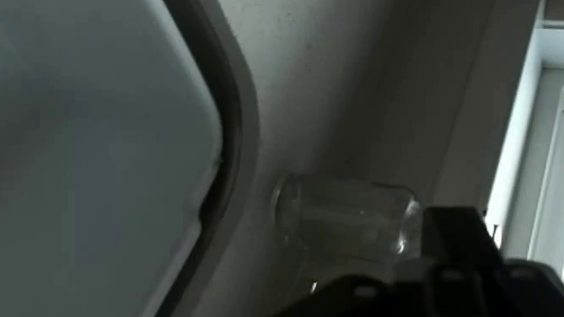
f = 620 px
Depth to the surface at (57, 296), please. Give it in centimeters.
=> Approx. 47.5 centimeters
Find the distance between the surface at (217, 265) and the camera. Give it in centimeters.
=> Approx. 50.1 centimeters
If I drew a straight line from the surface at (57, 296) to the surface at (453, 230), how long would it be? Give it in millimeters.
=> Approx. 397 millimeters
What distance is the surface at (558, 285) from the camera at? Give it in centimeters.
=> Approx. 12.0 centimeters
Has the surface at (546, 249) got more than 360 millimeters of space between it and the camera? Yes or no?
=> Yes
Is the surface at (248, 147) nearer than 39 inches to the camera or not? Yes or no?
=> Yes
